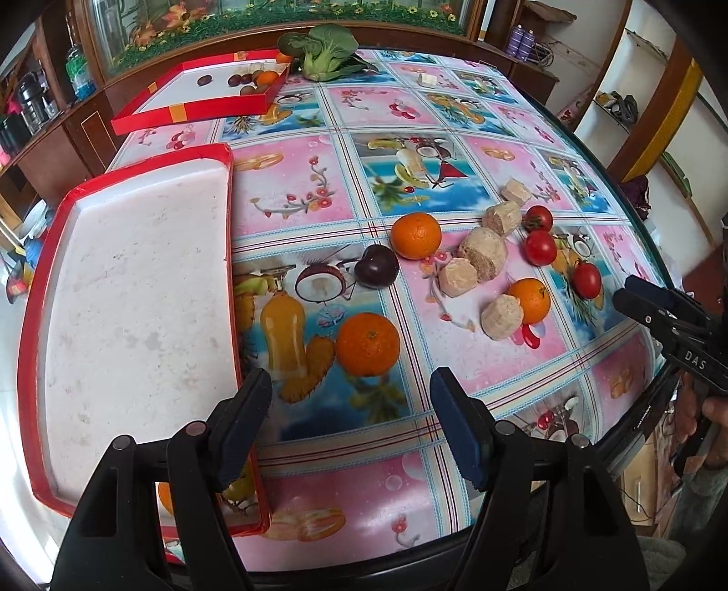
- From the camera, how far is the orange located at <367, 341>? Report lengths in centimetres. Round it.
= 14
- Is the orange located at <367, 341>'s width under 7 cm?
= yes
